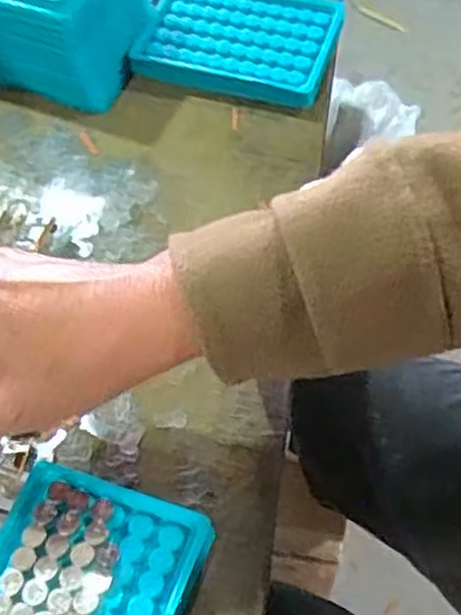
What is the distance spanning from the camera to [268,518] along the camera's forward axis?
0.366 meters

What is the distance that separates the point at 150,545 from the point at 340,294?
0.495 ft

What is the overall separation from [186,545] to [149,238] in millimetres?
195

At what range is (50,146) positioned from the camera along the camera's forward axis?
0.508m

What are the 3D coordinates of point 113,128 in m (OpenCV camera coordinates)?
(-0.079, -0.120, 0.518)

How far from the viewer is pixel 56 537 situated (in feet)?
1.137

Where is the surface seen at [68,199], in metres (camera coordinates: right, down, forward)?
(-0.101, -0.067, 0.476)

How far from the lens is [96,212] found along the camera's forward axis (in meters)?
0.474

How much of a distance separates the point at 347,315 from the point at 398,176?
0.059m

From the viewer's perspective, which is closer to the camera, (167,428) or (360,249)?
(360,249)

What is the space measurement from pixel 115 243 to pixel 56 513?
0.574 ft

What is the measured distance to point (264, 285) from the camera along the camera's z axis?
29.2 centimetres

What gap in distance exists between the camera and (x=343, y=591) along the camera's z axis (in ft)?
3.364

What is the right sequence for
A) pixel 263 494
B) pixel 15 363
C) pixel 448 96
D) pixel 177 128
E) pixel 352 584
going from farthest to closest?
pixel 448 96, pixel 352 584, pixel 177 128, pixel 263 494, pixel 15 363

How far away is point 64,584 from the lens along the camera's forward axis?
1.092 ft

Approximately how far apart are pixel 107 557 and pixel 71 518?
0.087 ft

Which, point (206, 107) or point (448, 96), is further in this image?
point (448, 96)

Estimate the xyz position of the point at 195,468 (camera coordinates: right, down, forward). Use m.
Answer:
(-0.018, 0.083, 0.381)

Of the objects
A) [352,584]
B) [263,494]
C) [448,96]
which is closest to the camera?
[263,494]

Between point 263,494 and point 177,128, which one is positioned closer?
point 263,494

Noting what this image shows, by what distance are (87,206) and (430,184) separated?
0.244 metres

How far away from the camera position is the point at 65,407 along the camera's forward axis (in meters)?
0.295

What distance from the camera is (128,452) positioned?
15.33 inches
